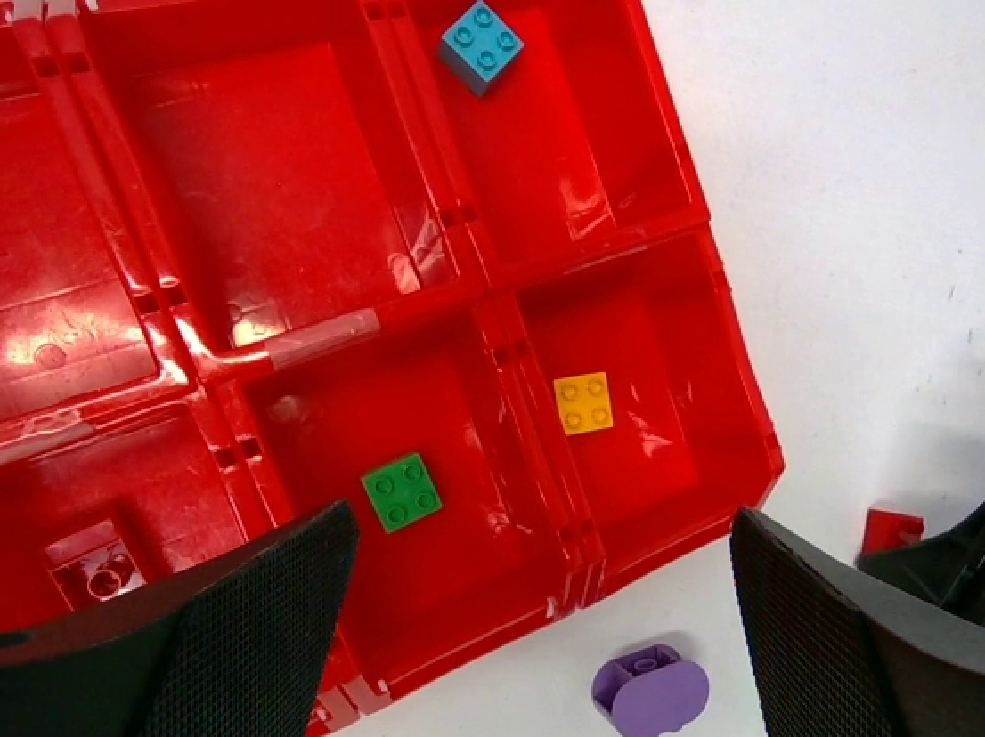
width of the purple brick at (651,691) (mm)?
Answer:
63 mm.
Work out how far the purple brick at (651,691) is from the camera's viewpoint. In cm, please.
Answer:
39.6 cm.
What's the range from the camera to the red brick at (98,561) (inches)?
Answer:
12.1 in.
